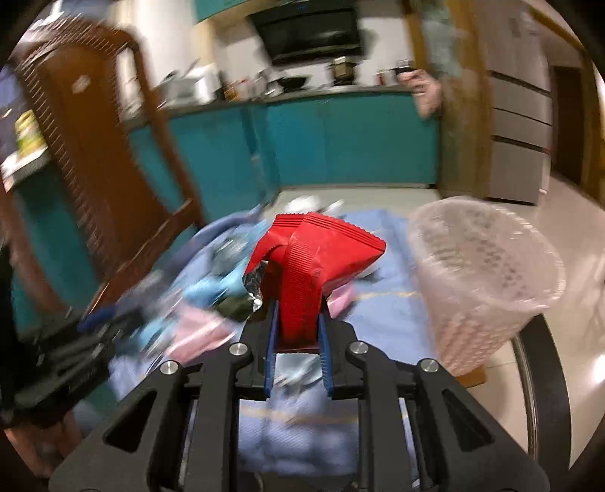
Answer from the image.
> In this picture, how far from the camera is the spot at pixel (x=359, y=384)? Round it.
about 0.06 metres
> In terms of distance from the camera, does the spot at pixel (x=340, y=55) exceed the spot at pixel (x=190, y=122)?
yes
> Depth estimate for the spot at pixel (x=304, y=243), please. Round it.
about 0.11 metres
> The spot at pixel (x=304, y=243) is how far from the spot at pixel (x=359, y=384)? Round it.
about 0.07 metres
